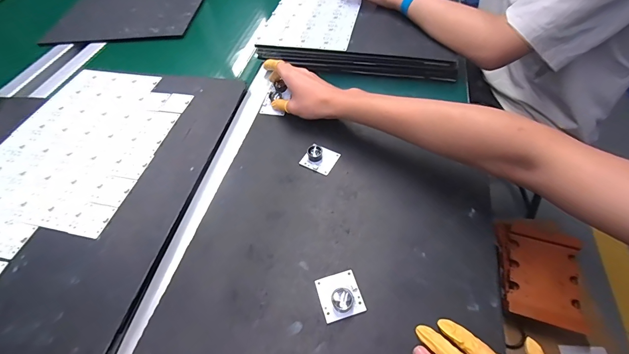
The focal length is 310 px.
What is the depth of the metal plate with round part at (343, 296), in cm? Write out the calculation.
Edges: (333, 274), (347, 317)
True size ≈ 4.9 cm
Apparent size = √((347 - 333)² + (317 - 274)²) = 45 px
Depth = focal length × true size / apparent size = 310 × 4.9 / 45 = 33.8 cm
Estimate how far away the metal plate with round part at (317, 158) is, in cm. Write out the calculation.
Edges: (305, 153), (334, 165)
True size ≈ 4.6 cm
Apparent size = √((334 - 305)² + (165 - 153)²) = 31 px
Depth = focal length × true size / apparent size = 310 × 4.6 / 31 = 46.0 cm
